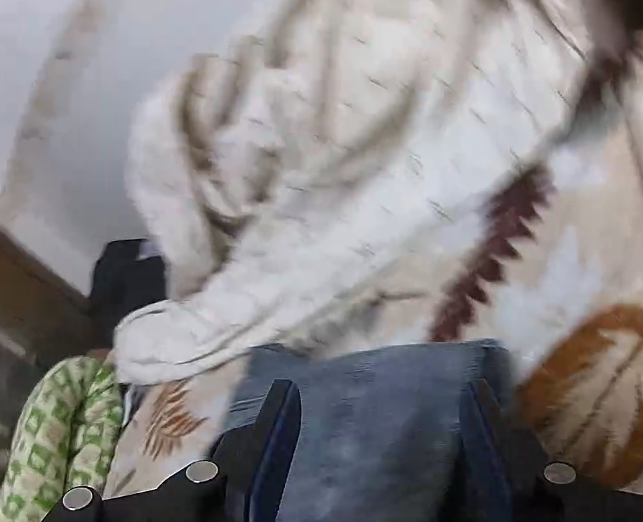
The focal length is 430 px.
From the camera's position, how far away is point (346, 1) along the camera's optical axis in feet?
1.378

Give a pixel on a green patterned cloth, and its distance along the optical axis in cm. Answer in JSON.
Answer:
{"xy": [54, 457], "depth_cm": 51.9}

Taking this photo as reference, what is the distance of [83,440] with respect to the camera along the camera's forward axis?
1.891 feet

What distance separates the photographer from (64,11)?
704mm

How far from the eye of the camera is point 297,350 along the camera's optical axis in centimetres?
42.1

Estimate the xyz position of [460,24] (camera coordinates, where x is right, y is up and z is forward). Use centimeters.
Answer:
(12.3, 22.5, 34.7)

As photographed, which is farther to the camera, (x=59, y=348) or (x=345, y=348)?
(x=59, y=348)

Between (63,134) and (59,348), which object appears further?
(59,348)

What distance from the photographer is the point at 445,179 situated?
37.4 centimetres

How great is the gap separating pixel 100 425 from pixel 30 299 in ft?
2.780

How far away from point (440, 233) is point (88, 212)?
1105 mm

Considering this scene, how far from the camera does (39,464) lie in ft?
1.621

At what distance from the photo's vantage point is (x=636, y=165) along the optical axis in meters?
0.246

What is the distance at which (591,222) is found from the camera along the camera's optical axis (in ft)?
0.855

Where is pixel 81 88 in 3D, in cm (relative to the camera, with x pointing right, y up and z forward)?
(-57.4, 40.3, 84.3)

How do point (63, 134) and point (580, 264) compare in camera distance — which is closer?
point (580, 264)

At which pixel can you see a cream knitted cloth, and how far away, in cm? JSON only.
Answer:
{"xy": [349, 127], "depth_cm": 46.2}

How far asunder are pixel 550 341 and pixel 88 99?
1.031 meters

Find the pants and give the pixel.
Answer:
(377, 478)

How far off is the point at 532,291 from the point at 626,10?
11.21 inches
